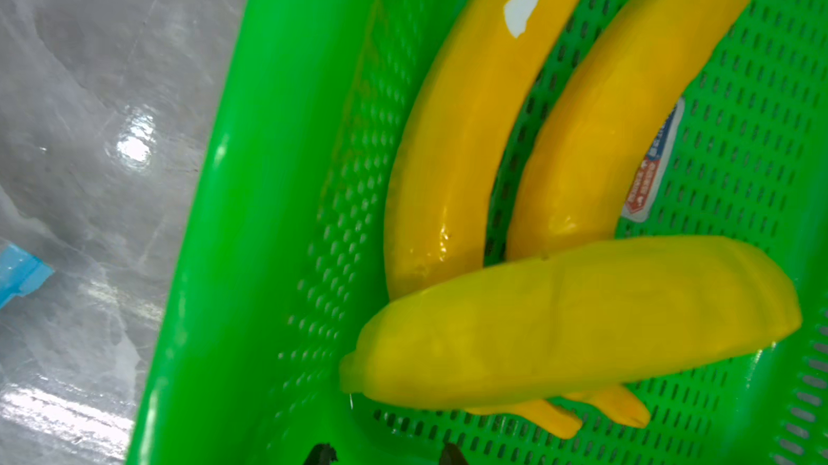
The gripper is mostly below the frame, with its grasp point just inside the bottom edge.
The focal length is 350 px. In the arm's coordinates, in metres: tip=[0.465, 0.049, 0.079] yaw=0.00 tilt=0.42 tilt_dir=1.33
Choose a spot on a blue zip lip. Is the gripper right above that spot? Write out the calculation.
Blue zip lip: pixel (16, 272)
Where the gripper would land: (372, 375)
Error right in the image ≈ -0.145 m
Error up in the image ≈ 0.043 m
Image right, in the arm's axes = (cos(yaw), sin(yaw)) = (cos(0.00), sin(0.00)) = (1.000, 0.000)
Image up, in the arm's axes = (-sin(yaw), cos(yaw)) = (0.000, 1.000)
Move = error right × image right + error up × image up = -0.145 × (1.000, 0.000) + 0.043 × (0.000, 1.000) = (-0.145, 0.043) m
New position = tip + move = (0.465, 0.049) + (-0.145, 0.043) = (0.320, 0.092) m
Distance to move = √((-0.145)² + 0.043²) = 0.151 m
Lined up (within 0.02 m)? 0.151 ≥ 0.02, so no
